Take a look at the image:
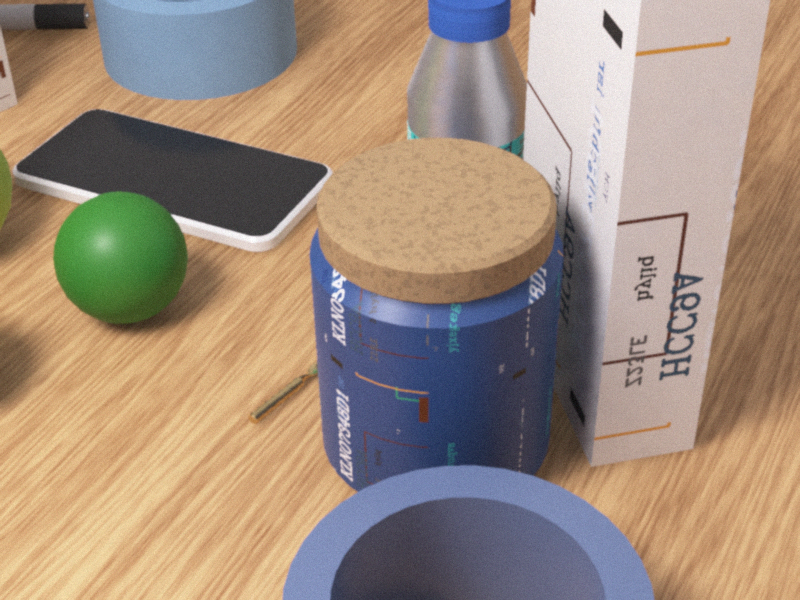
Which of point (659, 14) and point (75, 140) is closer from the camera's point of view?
point (659, 14)

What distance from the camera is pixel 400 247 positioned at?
1.275ft

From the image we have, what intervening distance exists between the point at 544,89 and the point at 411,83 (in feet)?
0.200

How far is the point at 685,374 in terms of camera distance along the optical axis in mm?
446

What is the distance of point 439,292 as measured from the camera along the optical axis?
38.6 centimetres

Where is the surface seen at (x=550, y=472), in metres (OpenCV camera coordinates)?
(0.053, 0.061, 0.463)

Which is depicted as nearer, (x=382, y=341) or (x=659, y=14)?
(x=659, y=14)

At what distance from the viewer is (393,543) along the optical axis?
39.2 cm

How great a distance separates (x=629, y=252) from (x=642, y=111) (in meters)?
0.050

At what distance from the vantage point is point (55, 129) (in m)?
0.656

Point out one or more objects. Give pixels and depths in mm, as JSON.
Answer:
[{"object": "battery", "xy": [44, 16], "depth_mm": 733}, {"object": "phone", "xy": [178, 176], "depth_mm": 604}]

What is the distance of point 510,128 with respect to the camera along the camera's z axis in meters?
0.486

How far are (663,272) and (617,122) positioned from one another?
0.056 m

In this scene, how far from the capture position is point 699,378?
448 millimetres

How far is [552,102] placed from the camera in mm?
445

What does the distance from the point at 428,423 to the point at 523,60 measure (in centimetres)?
34.2

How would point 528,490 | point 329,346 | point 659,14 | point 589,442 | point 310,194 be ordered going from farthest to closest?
point 310,194 → point 589,442 → point 329,346 → point 528,490 → point 659,14

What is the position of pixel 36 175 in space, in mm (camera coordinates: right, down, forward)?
(-169, -58, 607)
